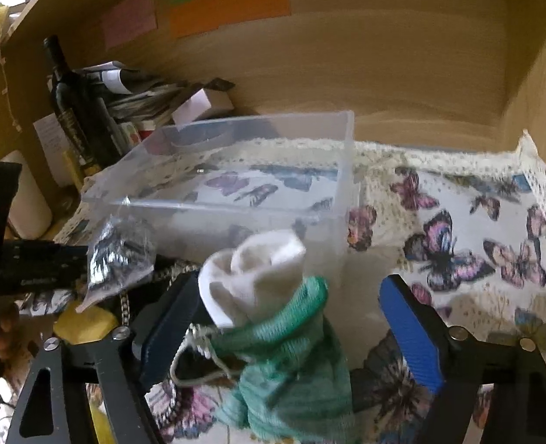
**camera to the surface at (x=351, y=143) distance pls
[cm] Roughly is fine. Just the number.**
21

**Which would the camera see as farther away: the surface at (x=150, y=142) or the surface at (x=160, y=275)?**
surface at (x=150, y=142)

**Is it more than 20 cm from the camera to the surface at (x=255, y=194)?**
Yep.

